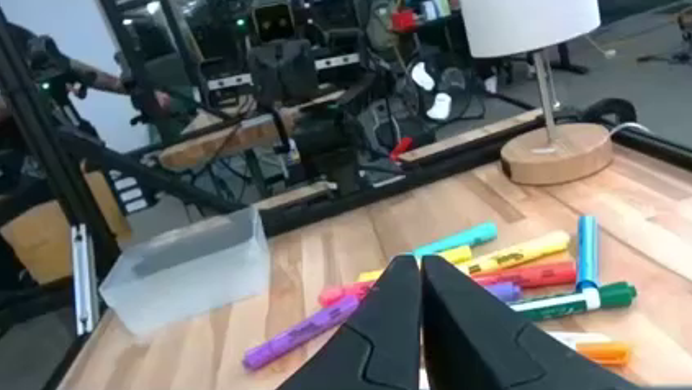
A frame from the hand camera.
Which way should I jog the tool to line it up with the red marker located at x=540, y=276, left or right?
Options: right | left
right
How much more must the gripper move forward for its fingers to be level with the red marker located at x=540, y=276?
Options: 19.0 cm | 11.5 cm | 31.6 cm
31.6 cm
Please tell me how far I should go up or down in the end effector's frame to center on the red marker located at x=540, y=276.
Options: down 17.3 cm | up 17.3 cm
down 17.3 cm
